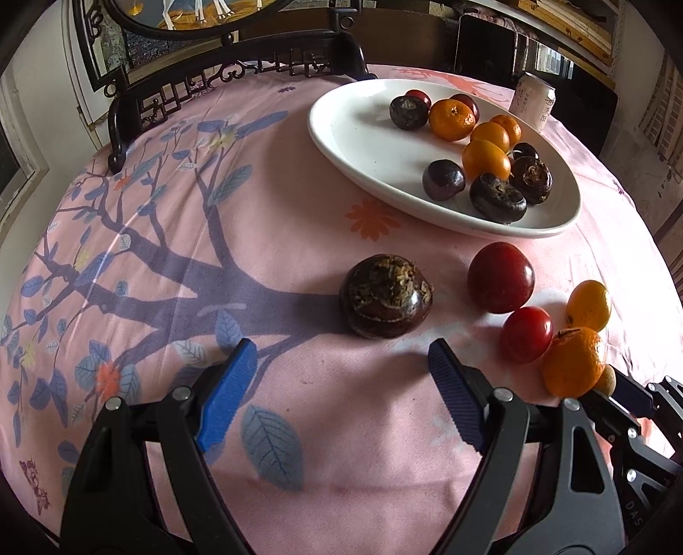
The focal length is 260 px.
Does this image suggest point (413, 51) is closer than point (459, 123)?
No

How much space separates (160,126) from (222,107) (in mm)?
103

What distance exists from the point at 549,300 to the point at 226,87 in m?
0.505

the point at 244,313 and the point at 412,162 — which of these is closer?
the point at 244,313

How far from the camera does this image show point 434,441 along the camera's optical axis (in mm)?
97

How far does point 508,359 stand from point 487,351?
0.048 ft

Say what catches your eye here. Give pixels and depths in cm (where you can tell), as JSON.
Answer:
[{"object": "white plate", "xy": [359, 141], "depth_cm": 20.9}, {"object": "water chestnut", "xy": [385, 296]}]

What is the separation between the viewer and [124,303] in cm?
13.1

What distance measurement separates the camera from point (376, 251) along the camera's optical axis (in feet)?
0.496

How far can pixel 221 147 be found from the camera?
215 millimetres

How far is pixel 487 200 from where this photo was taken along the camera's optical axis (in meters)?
0.146

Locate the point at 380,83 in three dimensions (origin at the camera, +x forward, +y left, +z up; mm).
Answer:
(244, -45, 217)

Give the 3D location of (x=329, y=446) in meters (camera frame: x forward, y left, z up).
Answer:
(0.097, 0.005, -0.078)

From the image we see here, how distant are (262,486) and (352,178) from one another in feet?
0.561

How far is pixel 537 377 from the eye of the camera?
4.26 inches

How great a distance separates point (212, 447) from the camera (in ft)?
0.303

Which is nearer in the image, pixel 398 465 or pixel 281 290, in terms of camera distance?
pixel 398 465

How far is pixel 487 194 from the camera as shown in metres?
0.145
